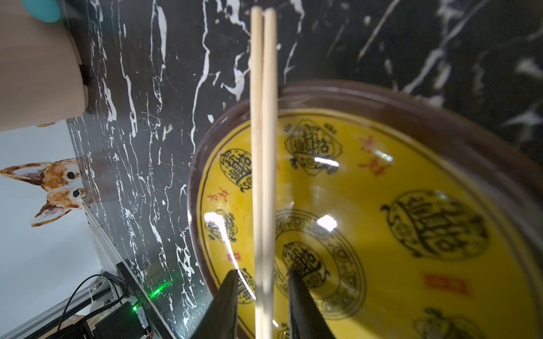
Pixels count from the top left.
Which of these is closer to the viewer: the yellow plate at (382, 235) or the spot at pixel (112, 153)? Tell me briefly.
The yellow plate at (382, 235) is closer.

Guess how far the spot at pixel (208, 100) is from the lens. Tell me briefly.
10.7 cm or so.

What's the camera's distance to the spot at pixel (410, 251)? Tell me briefly.
Depth: 6.2 cm.

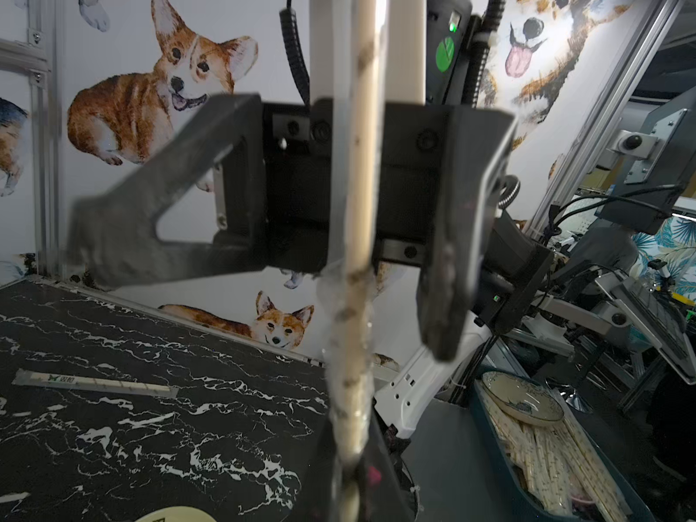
Which of these is closer to the viewer: the spot at pixel (508, 321) or the spot at pixel (199, 381)? Tell me briefly.
The spot at pixel (508, 321) is closer.

Guess how far the spot at pixel (51, 118) is from the lens. Tell me briefly.
57.9 cm or so.

What's the camera's distance to the spot at pixel (269, 364)? Tell me briefly.
Depth: 65.1 cm.

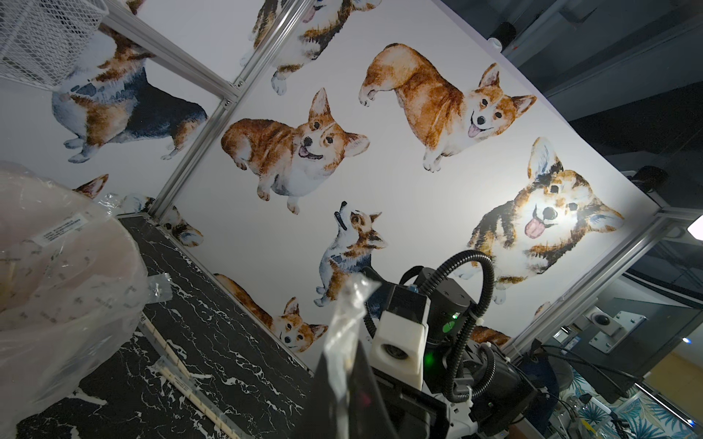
Which of these is closer to the viewer: the white label at (63, 227) or the spot at pixel (480, 36)? Tell me briefly.
The white label at (63, 227) is closer.

Guess how far the spot at pixel (67, 411) is from the lens. Tell me briefly.
33.3 cm or so.

What's the camera's distance to the spot at pixel (529, 153)? Tell me briefly.
Depth: 64.7 cm.

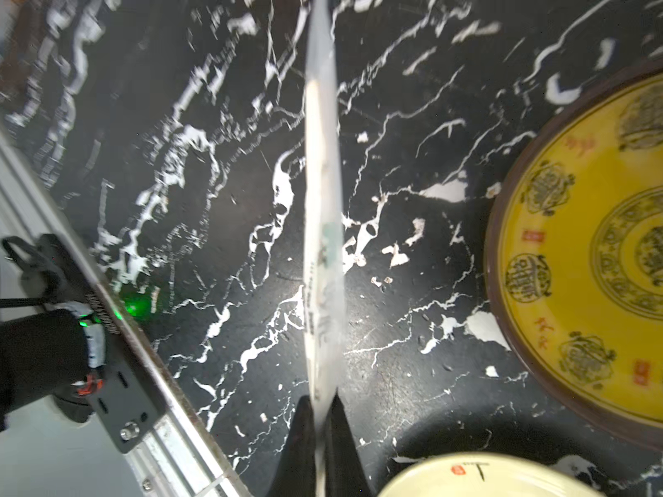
Which of these is closer to the viewer: the spot at pixel (216, 347) or the spot at pixel (511, 74)? Tell me briefly.
The spot at pixel (511, 74) is closer.

Guess how far the yellow plate at (626, 241) is from the lens. Tell me briefly.
12.7 cm or so.

What's the camera's distance to the spot at pixel (25, 165)? Tell me briefly.
Depth: 26.4 cm.

